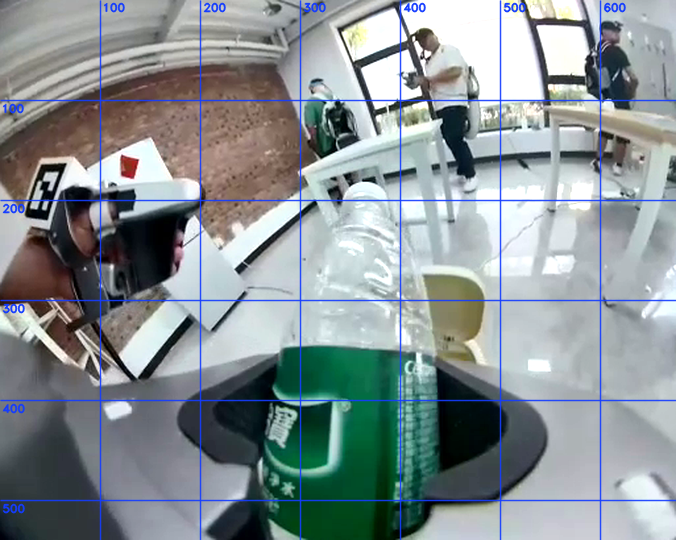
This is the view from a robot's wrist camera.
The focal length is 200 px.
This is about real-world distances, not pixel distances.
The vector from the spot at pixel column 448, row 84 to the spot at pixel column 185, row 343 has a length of 3.13 metres.
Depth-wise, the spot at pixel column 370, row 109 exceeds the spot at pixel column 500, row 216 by 1.30 metres.
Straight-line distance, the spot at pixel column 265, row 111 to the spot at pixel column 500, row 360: 3.42 metres.
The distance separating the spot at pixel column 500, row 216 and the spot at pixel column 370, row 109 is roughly 2.51 metres.
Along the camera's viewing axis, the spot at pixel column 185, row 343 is 1.43 metres out.
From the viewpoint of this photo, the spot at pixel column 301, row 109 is 2.60 metres away.
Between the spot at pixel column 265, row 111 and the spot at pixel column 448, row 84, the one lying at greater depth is the spot at pixel column 265, row 111.
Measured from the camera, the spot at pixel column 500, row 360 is 0.59 metres away.
